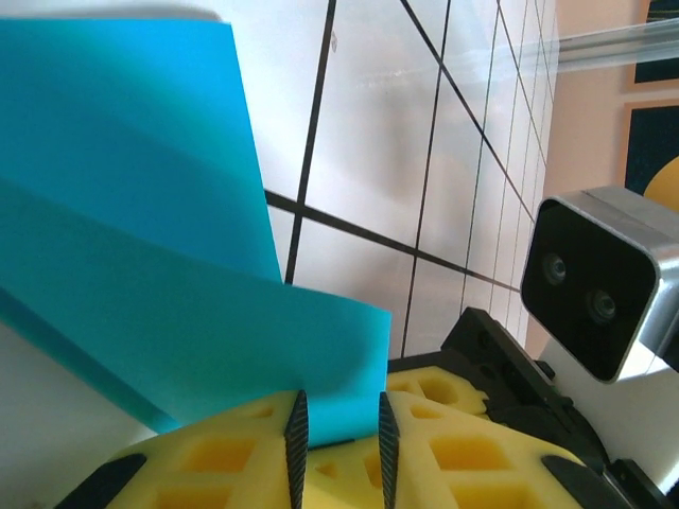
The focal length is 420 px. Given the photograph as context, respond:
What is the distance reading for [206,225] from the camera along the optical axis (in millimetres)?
95

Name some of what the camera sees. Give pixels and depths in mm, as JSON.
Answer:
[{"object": "paper", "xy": [159, 265], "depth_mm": 81}]

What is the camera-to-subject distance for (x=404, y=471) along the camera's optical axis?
0.064m

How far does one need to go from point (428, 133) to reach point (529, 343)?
1.885ft

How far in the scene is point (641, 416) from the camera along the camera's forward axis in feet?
0.386

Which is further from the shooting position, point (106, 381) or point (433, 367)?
point (433, 367)

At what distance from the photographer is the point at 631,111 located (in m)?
0.669

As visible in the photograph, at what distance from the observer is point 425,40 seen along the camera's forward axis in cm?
19.9

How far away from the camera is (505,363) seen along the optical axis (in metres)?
0.145

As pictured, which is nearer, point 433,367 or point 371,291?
point 433,367

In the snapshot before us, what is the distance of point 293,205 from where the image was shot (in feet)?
0.410

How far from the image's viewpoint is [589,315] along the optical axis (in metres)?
0.109

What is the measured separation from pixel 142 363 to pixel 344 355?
0.042 metres

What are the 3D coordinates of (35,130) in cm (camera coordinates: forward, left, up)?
(6.6, 4.8, 2.0)

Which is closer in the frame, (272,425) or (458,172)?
(272,425)

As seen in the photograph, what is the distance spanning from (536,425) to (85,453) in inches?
4.43

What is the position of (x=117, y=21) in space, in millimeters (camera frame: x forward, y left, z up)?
(75, 40, 43)

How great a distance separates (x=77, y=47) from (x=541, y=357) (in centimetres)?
16.5
